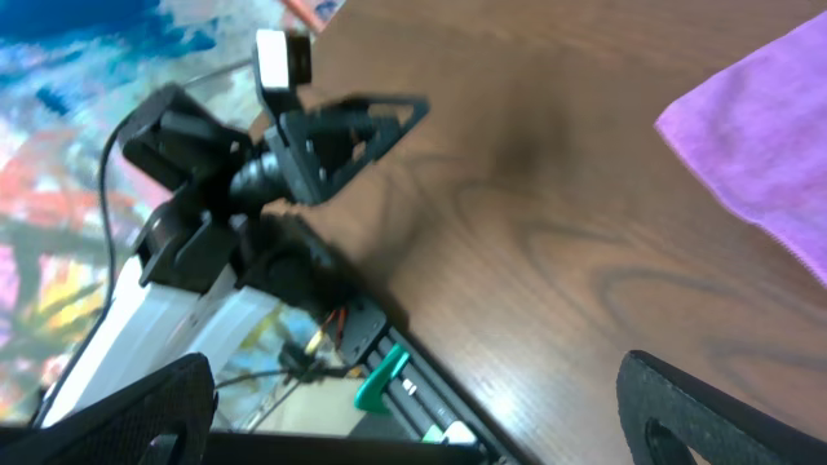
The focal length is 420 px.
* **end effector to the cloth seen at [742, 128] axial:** 29 cm
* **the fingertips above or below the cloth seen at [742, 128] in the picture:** Below
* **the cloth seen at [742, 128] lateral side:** Right
